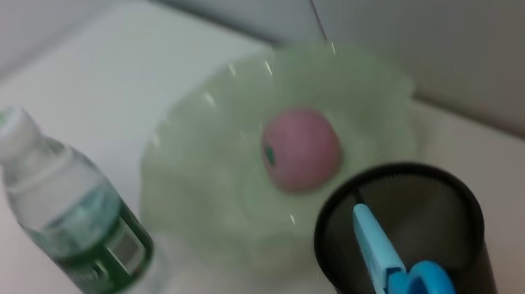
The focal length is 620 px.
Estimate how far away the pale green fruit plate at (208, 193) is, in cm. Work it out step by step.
Actual span ~ 20.1 cm
Edges: (172, 234), (379, 58)
Apparent span = sqrt((379 - 172)**2 + (234 - 58)**2) = 272 px
Distance from the camera = focal length * actual span / apparent span = 620 * 20.1 / 272 = 45.8 cm
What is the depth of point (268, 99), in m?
0.54
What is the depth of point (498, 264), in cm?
38.1
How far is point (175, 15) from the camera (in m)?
0.75
